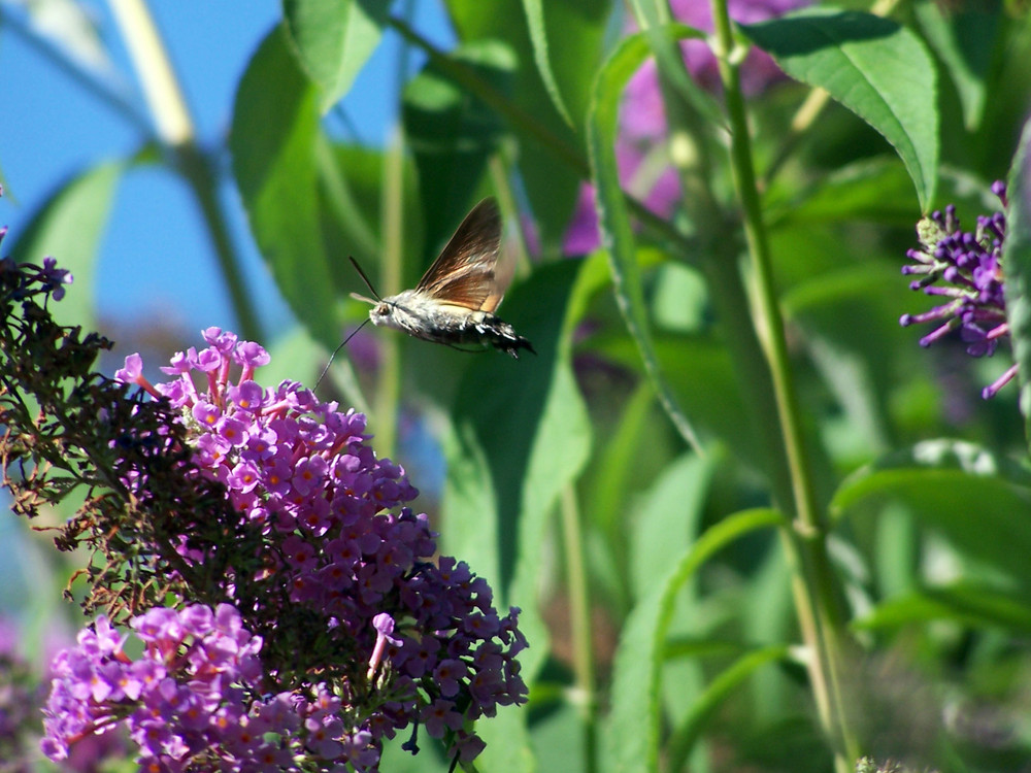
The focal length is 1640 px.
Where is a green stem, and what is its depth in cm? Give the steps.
Pixel: (389, 288)
Edge pixels: (386, 455), (398, 130)
Size in the image = sqrt((398 - 386)^2 + (455 - 130)^2) = 325 px
True size: about 9.9 cm
Depth = focal length * true size / size in the image = 1640 * 9.9 / 325 = 50.0 cm
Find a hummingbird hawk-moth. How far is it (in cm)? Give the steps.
Pixel: (458, 291)
Edge pixels: (408, 334), (499, 247)
Size in the image = sqrt((499 - 408)^2 + (334 - 247)^2) = 126 px
True size: about 2.9 cm
Depth = focal length * true size / size in the image = 1640 * 2.9 / 126 = 37.7 cm
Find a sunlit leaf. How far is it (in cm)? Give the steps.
Pixel: (865, 77)
Edge pixels: (793, 13), (937, 141)
Size in the image = sqrt((937 - 793)^2 + (141 - 13)^2) = 193 px
True size: about 4.1 cm
Depth = focal length * true size / size in the image = 1640 * 4.1 / 193 = 34.8 cm
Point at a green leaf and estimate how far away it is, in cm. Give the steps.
Pixel: (621, 215)
Edge pixels: (605, 64), (695, 447)
Size in the image = sqrt((695 - 605)^2 + (447 - 64)^2) = 393 px
True size: about 8.6 cm
Depth = focal length * true size / size in the image = 1640 * 8.6 / 393 = 35.9 cm
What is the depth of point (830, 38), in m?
0.357
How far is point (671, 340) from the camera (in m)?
0.481
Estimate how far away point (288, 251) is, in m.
0.418
